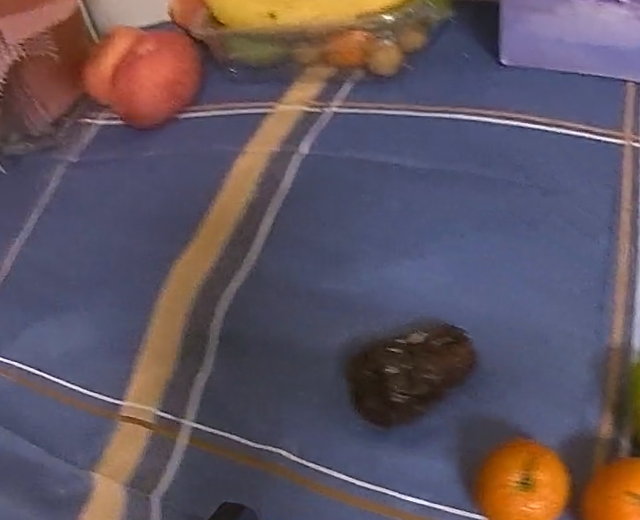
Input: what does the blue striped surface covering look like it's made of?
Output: woven fabric
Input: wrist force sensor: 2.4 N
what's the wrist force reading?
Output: The wrist force sensor reads 2.4 N.
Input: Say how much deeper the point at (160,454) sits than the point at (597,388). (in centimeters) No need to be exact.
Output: 5
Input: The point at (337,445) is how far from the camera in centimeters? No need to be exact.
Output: 23
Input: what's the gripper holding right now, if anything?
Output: It doesn't appear to be holding anything.
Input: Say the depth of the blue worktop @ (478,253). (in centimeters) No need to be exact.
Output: 26
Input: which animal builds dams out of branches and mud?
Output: Beavers build dams out of branches and mud.
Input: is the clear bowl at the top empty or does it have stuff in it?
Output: It has stuff in it, including something yellow that looks like a banana.
